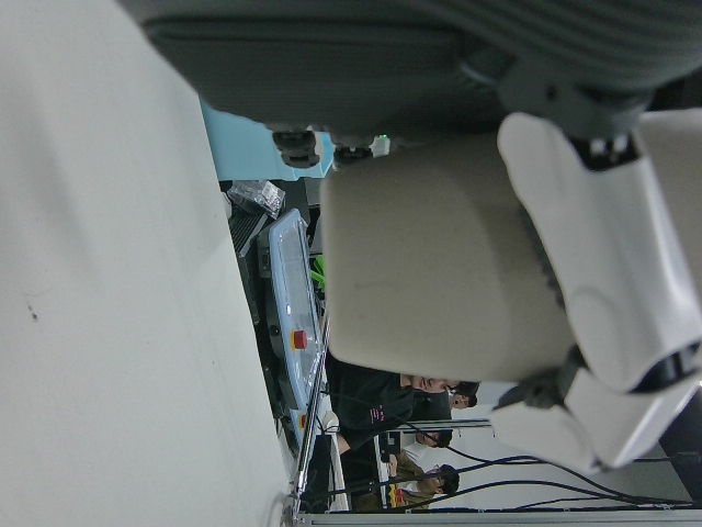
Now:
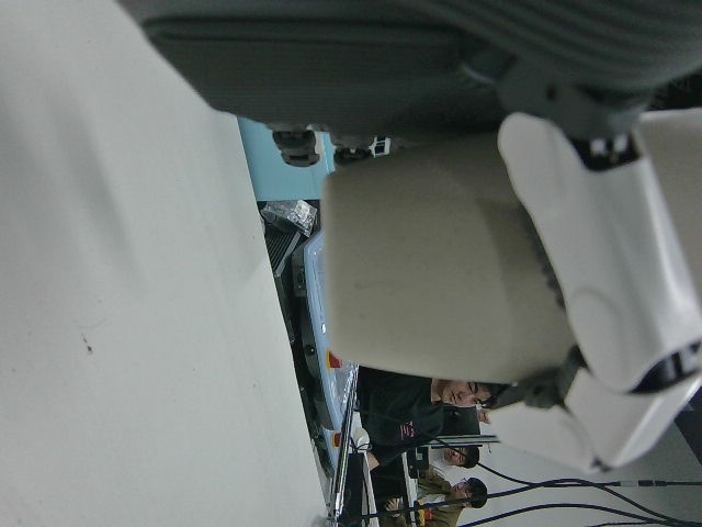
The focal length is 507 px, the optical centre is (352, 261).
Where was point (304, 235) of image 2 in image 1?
[271, 217]
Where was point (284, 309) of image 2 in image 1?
[248, 289]
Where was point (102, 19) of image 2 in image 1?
out of view
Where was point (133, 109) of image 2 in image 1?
[84, 81]
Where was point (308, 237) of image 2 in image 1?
[275, 219]
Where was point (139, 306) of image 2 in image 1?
[90, 278]
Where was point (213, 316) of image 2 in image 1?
[169, 292]
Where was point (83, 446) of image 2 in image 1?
[28, 411]
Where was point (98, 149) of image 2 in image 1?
[46, 120]
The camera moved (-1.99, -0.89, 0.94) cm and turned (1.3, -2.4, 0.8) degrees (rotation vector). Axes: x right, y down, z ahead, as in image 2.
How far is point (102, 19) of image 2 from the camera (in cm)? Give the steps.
In image 1: out of view, so can't triangulate
Depth by eye ≈ 32.4 cm
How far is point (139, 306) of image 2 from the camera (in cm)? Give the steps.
In image 1: (90, 278)
Lens distortion: small
With the camera's turn undone = (90, 278) rotated by (-1.3, 2.4, -0.8) degrees = (116, 293)
Parallax in x = 116 − 139 = -23 px
Pixels from centre = 116 − 352 = -236 px
Depth = (focal length × move right − pixels from centre × move ahead) ÷ parallax = (507 × (-1.99) − (-236) × 0.94) ÷ (-23) = (-1008.93 − (-221.84)) ÷ (-23) = -787.09 ÷ (-23) = 34.2 cm
